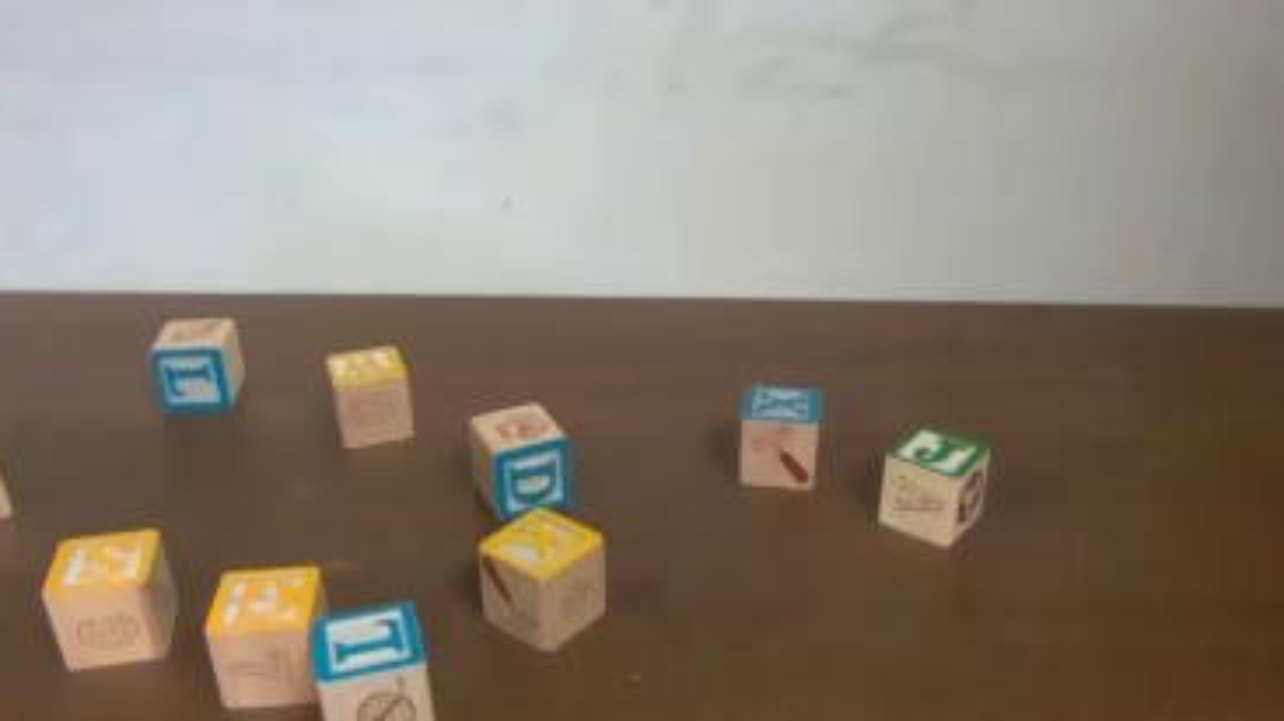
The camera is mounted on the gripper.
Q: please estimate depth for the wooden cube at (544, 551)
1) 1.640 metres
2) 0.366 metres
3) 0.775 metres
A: 2
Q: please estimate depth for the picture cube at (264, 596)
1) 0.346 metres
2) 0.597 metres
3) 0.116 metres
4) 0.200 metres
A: 1
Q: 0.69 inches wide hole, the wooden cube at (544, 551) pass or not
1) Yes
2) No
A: 2
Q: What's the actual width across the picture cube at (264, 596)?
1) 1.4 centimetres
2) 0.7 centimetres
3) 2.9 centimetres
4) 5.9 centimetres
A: 3
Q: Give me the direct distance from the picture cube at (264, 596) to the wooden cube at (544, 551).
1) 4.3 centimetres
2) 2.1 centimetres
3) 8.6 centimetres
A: 3
